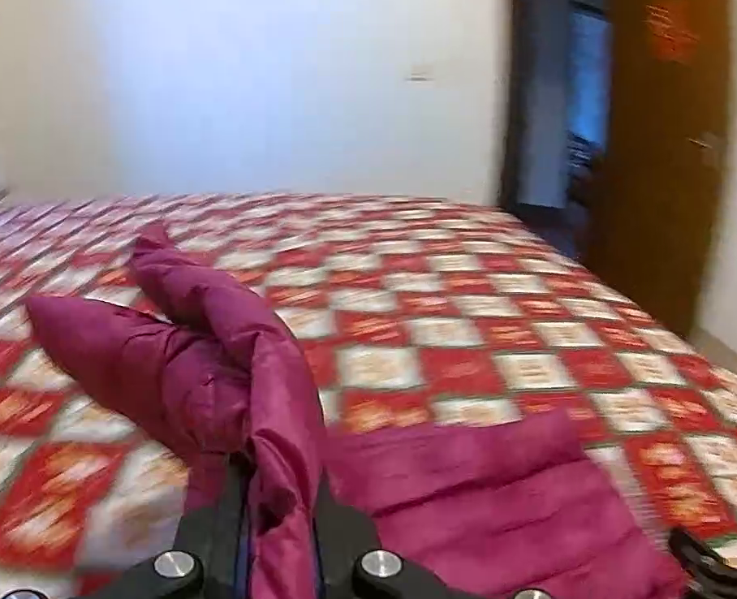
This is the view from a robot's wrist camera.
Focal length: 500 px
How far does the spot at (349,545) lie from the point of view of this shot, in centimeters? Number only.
8.5
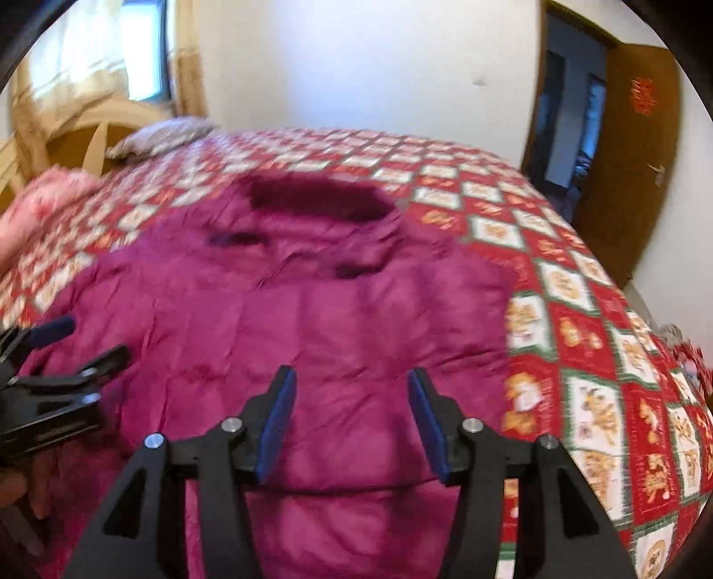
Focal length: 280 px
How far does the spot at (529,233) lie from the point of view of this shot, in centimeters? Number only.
36.9
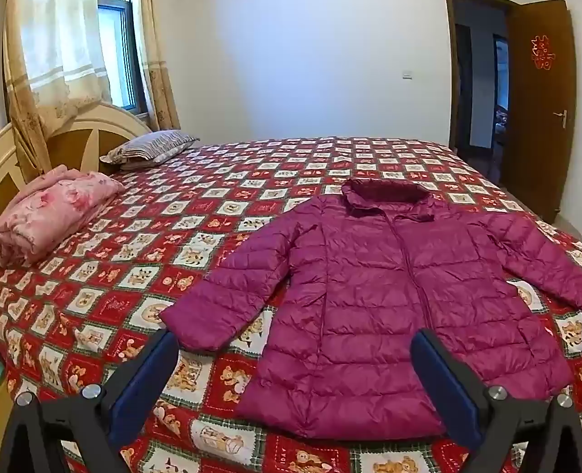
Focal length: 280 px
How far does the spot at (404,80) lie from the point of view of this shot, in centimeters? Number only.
203.5
